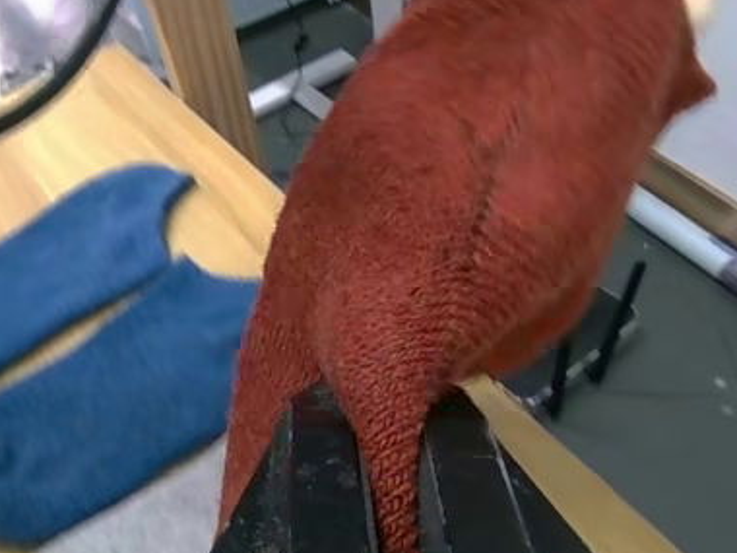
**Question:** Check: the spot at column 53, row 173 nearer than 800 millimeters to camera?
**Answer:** yes

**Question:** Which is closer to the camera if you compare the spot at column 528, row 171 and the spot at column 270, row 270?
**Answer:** spot at column 528, row 171

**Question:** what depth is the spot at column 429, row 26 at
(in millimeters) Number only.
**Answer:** 94

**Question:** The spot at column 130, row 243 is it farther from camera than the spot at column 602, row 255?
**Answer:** yes

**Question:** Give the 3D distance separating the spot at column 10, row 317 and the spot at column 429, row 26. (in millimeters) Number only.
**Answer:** 326

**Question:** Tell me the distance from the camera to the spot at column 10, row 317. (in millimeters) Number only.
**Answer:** 358

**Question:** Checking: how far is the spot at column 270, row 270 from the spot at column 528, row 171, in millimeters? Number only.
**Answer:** 40

